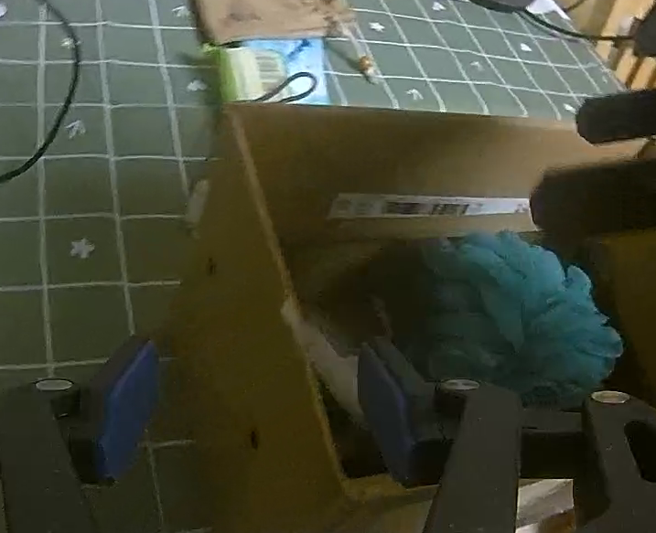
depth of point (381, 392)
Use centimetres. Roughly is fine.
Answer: 12 centimetres
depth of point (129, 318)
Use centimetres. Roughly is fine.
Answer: 38 centimetres
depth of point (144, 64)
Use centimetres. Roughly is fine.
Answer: 50 centimetres
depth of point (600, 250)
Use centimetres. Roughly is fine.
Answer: 40 centimetres
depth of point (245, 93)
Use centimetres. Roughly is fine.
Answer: 47 centimetres
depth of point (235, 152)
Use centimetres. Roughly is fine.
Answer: 26 centimetres
